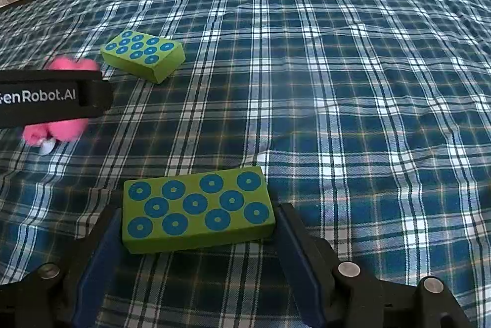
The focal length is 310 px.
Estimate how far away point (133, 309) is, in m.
0.109
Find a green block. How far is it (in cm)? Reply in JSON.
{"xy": [213, 207], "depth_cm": 11.5}
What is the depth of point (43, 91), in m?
0.099
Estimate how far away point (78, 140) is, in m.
0.179
